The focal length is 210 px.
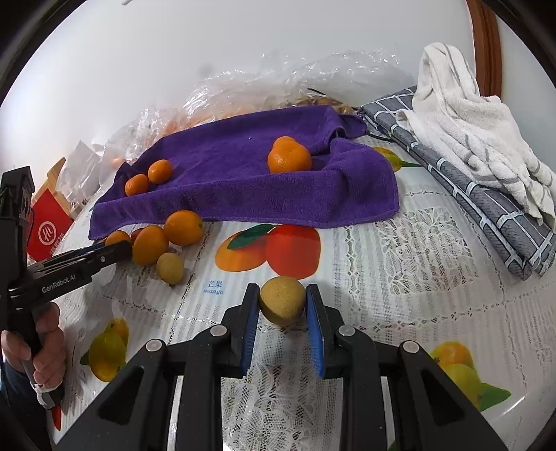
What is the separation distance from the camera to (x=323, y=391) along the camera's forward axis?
0.089 metres

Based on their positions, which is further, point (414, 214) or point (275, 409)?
point (414, 214)

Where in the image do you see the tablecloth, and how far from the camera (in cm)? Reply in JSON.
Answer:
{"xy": [382, 278], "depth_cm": 12.8}

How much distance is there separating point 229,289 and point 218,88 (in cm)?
40.0

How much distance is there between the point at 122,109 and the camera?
1.355ft

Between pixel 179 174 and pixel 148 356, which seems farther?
pixel 179 174

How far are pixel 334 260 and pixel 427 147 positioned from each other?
16.6 centimetres

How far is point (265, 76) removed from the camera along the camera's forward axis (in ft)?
1.039

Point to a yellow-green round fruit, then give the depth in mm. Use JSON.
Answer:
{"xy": [282, 304], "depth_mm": 102}

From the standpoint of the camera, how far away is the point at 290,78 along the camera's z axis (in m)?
0.302

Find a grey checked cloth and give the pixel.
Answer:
[469, 180]

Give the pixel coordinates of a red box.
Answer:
[49, 226]

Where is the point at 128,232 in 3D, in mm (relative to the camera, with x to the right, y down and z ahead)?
(-195, -4, 219)

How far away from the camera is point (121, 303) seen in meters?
0.149

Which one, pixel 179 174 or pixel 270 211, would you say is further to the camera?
pixel 179 174

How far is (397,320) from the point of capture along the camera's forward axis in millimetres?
107

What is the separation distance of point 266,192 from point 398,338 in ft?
0.460

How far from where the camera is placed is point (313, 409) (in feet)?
0.271

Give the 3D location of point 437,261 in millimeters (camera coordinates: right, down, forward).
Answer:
(112, 18, 124)

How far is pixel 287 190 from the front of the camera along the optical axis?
16.1cm

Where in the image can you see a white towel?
[469,121]

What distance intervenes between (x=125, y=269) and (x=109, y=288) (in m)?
0.029
